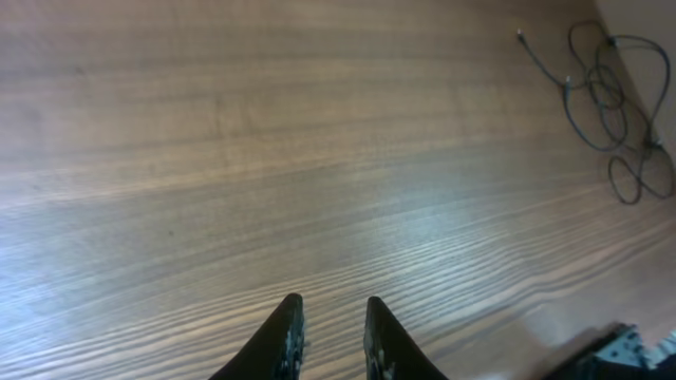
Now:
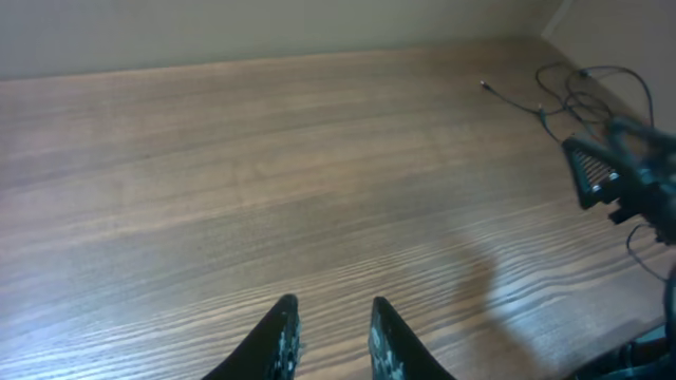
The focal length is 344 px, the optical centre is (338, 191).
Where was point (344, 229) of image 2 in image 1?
[354, 217]
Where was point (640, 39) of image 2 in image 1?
out of view
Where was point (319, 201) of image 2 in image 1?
[327, 174]
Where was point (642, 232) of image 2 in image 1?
[619, 237]
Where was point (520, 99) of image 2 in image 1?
[549, 63]
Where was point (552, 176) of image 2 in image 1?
[561, 168]
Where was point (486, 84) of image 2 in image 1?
[521, 35]
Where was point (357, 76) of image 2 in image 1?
out of view
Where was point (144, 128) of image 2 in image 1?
[68, 15]
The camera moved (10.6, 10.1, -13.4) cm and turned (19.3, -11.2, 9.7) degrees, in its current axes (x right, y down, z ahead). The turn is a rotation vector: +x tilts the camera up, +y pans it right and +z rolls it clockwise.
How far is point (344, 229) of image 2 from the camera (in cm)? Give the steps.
Same point in image 1: (354, 217)
Lens distortion: small
Without the rotation = (354, 217) rotated by (-19.3, 11.2, -9.7) degrees = (443, 334)
Disparity in y = 334 - 229 = 105 px
Pixels from centre = 334 - 191 = 143 px
Depth = (focal length × move down - pixels from centre × move ahead) / disparity = (344 × 10.1 - 143 × (-13.4)) / 105 = (3474.4 - (-1916.2)) / 105 = 5390.6 / 105 = 51.3 cm
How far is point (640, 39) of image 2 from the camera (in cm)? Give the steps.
Same point in image 1: out of view, so can't triangulate
Depth by eye ≈ 79.8 cm
